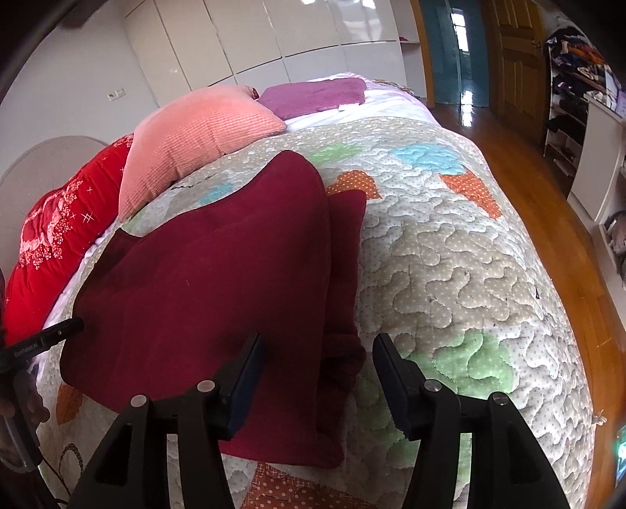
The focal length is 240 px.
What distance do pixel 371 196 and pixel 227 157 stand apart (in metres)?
0.35

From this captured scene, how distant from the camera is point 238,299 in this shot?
144mm

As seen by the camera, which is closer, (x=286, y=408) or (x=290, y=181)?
(x=286, y=408)

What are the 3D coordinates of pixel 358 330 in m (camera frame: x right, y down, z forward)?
(0.028, 0.032, 0.149)

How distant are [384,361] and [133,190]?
544 mm

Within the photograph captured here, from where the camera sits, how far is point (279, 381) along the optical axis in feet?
0.37

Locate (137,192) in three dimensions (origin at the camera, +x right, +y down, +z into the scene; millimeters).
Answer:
(-373, -182, 382)

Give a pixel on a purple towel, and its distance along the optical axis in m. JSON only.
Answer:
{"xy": [317, 96], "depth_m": 0.515}

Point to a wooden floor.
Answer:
(548,196)

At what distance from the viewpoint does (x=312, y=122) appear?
17.64 inches

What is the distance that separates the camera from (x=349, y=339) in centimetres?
13.0

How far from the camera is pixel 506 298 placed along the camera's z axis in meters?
0.13

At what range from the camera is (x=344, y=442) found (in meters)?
0.11

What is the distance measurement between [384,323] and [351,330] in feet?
0.08

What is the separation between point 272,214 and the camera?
18.3 centimetres

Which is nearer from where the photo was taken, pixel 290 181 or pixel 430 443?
pixel 430 443

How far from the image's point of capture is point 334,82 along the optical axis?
1.932 ft

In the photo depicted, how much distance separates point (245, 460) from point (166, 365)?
0.263 ft

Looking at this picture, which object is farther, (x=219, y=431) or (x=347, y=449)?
(x=347, y=449)
